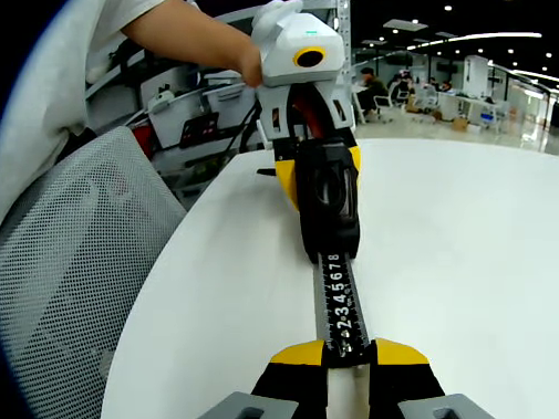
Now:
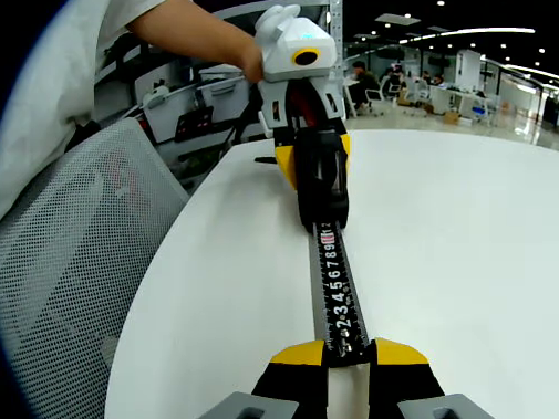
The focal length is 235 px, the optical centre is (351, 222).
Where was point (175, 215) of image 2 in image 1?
[171, 230]
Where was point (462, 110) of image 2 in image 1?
[470, 116]
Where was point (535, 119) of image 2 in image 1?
[543, 125]
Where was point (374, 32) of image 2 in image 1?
[382, 38]
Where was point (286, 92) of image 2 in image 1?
[287, 98]
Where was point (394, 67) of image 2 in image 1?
[402, 74]
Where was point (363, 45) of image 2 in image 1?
[371, 52]
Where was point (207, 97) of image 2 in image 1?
[213, 103]
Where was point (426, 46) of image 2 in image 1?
[434, 52]
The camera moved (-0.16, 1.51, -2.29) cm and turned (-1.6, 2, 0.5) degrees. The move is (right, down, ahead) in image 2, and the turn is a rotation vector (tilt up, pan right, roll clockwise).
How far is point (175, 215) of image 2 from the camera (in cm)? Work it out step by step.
In image 1: (171, 230)
Lens distortion: too large to triangulate
Depth ~ 26.4 cm
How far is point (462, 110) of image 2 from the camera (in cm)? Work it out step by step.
In image 1: (470, 116)
Lens distortion: too large to triangulate
Depth ~ 390.9 cm
